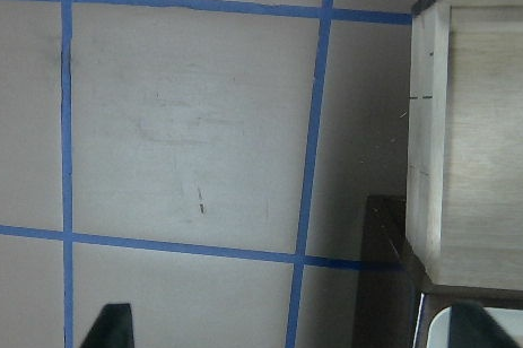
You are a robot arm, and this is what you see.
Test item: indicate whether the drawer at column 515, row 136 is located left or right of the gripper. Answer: Right
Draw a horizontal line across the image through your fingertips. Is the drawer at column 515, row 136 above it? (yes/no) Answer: Yes
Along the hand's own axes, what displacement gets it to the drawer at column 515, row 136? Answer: Right: 16.6 cm, then up: 2.4 cm, then forward: 22.2 cm
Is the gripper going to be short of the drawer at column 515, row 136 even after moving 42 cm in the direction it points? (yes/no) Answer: No
